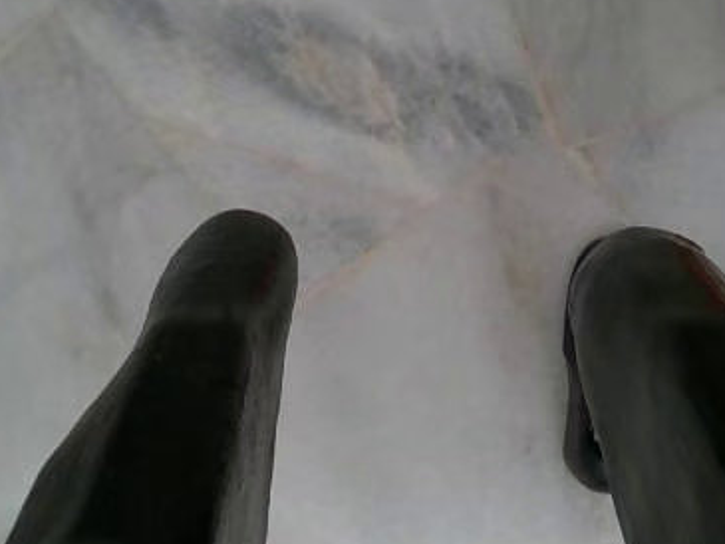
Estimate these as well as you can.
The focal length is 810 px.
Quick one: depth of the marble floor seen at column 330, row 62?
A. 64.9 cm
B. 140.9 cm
A
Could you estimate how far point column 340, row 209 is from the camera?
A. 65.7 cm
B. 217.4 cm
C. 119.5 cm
A
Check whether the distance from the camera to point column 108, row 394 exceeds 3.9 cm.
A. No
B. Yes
B
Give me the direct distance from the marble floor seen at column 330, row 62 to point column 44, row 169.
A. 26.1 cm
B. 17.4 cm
A
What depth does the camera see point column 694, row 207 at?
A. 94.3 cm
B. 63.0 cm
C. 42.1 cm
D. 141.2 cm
B
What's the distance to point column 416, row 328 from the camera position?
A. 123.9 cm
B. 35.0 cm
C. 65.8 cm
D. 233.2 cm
C
